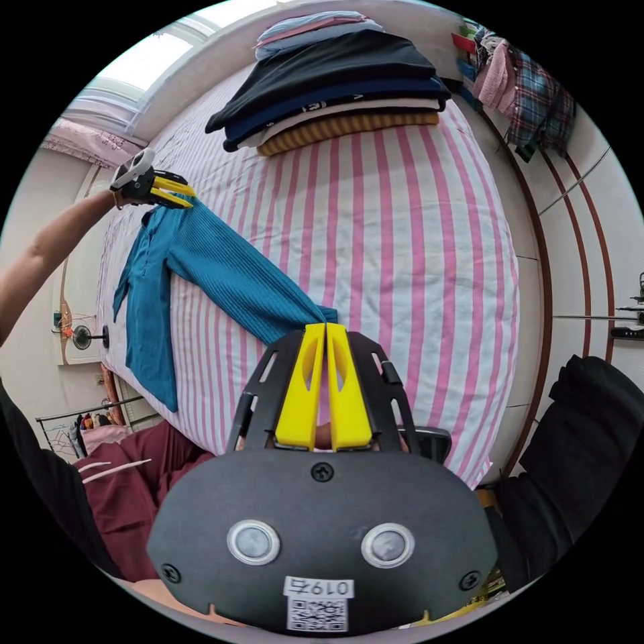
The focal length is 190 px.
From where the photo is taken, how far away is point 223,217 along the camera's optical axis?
30.3cm

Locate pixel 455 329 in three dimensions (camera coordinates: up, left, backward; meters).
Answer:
(-0.002, -0.143, -0.177)

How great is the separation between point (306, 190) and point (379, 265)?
0.162 meters

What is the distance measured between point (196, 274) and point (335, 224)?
0.909 feet

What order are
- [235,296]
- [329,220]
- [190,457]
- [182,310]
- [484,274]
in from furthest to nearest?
1. [190,457]
2. [182,310]
3. [235,296]
4. [329,220]
5. [484,274]

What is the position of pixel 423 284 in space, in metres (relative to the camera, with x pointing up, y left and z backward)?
(0.047, -0.108, -0.186)

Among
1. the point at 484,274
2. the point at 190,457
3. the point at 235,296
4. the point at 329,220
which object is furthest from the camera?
the point at 190,457

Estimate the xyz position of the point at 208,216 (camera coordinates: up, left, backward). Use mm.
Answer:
(237, 248, -315)

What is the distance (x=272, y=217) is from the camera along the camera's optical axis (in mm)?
257

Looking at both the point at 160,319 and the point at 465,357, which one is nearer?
the point at 465,357

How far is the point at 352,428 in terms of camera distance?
6.3 centimetres

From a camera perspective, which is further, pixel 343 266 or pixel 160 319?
pixel 160 319

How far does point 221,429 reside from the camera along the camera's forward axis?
0.318m

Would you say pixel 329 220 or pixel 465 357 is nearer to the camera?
pixel 465 357

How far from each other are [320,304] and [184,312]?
33.5cm

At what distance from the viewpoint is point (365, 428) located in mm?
62

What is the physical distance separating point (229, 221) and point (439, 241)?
1.133 feet

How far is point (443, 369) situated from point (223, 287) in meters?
0.329

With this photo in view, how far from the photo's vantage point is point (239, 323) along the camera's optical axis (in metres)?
0.267

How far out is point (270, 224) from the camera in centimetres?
25.8

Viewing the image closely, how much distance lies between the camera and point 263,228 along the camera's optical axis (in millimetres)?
263

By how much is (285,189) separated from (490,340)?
35.2 centimetres

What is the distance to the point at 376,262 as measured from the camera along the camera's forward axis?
20.4 cm
